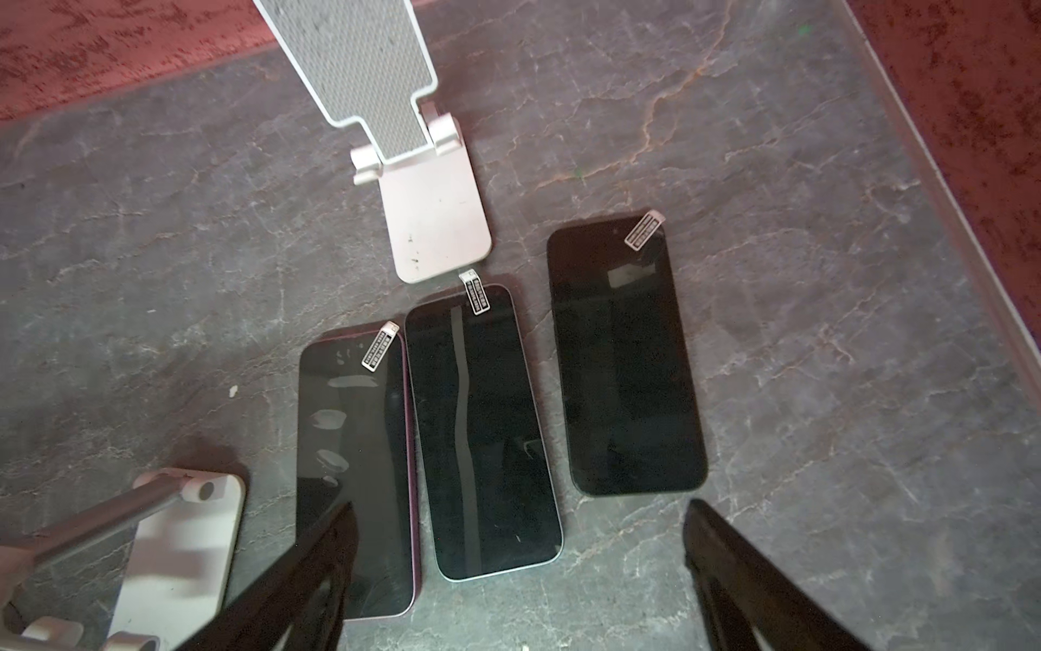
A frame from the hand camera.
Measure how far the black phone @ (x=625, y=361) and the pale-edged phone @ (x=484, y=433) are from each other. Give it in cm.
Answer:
8.9
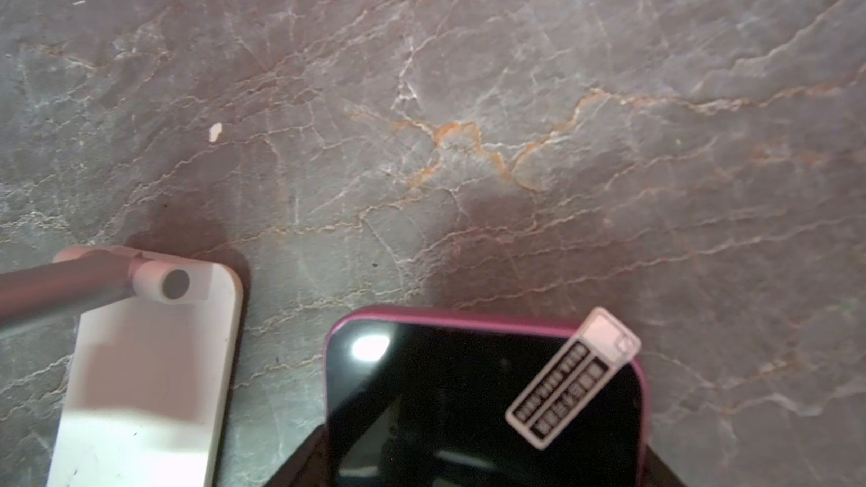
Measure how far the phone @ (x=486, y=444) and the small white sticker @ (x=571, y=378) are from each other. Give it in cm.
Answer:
2.2
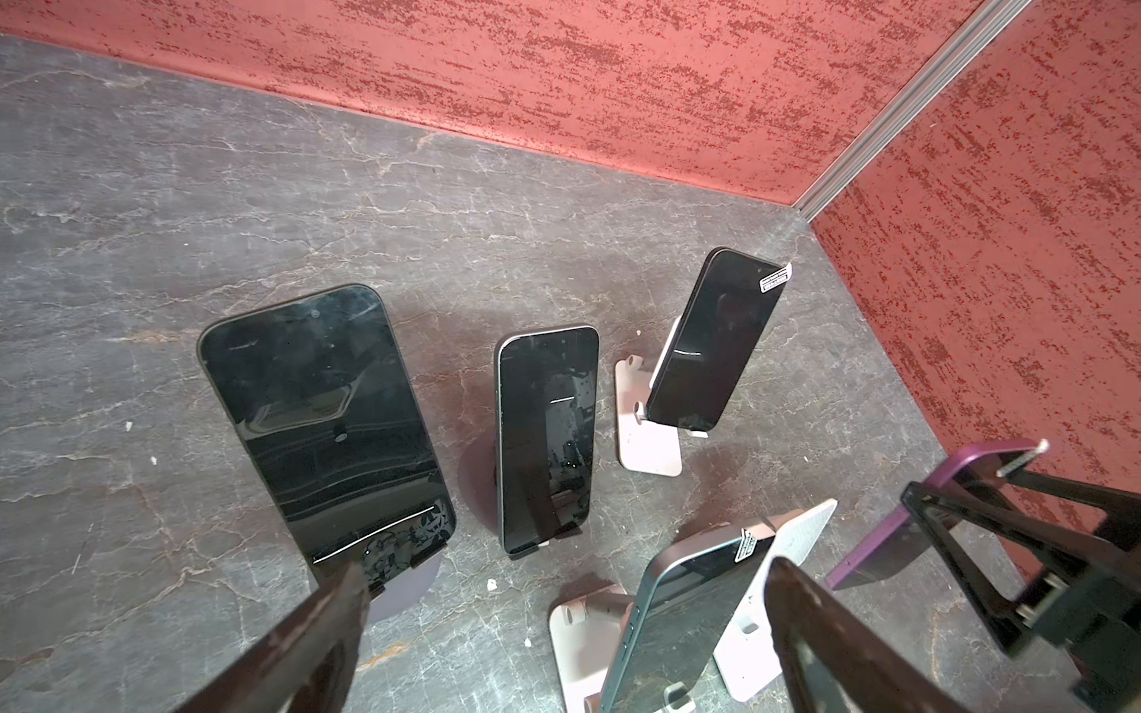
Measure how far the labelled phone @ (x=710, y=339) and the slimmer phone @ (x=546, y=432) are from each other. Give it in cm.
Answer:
15.6
